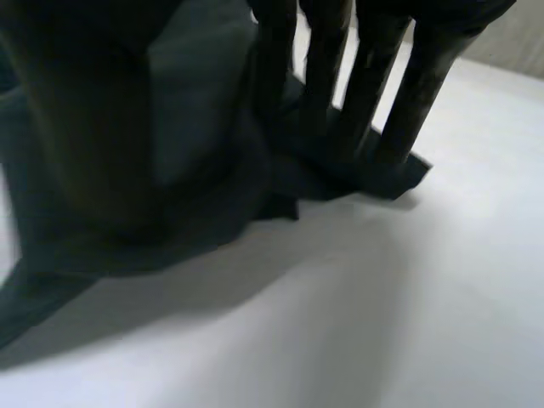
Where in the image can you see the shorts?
[196,153]

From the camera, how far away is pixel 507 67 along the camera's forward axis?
0.56 meters

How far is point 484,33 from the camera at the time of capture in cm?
56.8
